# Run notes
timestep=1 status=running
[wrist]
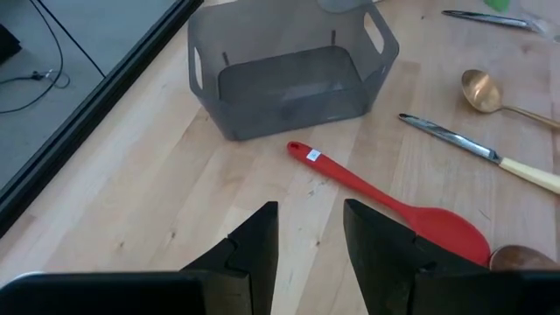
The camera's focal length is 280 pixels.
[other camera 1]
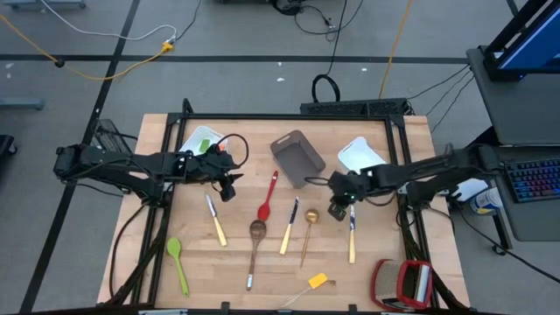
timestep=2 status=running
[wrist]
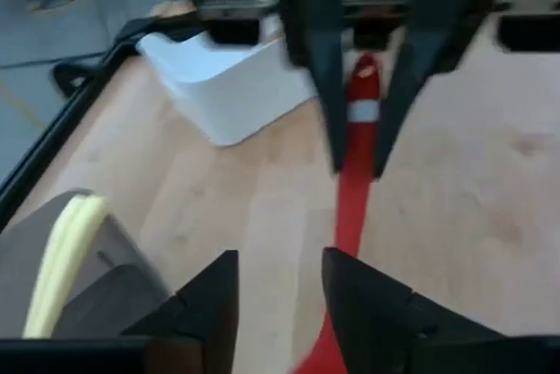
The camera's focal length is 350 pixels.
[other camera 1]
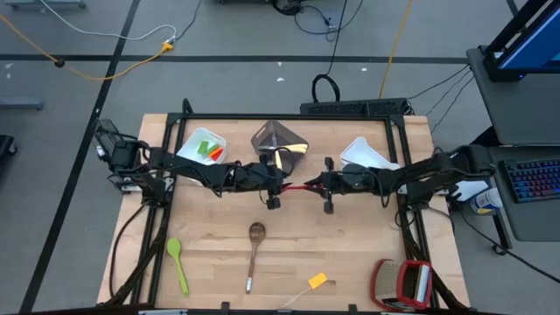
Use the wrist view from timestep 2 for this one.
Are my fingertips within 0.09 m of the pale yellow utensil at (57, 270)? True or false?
false
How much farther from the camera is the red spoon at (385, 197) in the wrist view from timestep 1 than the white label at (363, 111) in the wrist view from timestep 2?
0.121 m
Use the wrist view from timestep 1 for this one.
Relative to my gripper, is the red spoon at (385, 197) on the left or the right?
right
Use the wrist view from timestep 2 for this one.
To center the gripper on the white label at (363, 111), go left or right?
right
